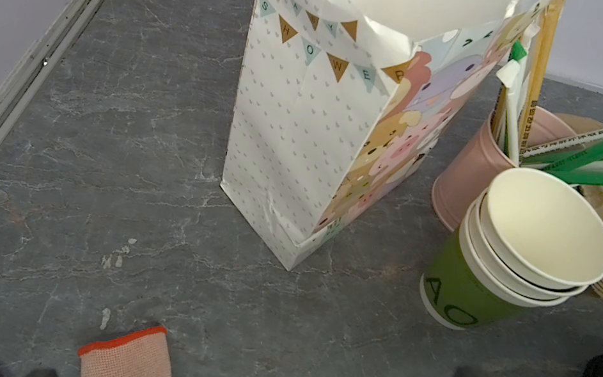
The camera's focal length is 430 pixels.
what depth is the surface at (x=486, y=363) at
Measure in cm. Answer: 43.3 centimeters
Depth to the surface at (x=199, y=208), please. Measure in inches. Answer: 17.1 inches
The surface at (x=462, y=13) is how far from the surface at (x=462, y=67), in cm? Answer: 17.0 centimeters
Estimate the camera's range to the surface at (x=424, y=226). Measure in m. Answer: 0.495 meters
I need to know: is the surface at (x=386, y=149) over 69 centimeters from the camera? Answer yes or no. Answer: No
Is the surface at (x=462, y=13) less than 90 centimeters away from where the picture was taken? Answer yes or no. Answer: Yes
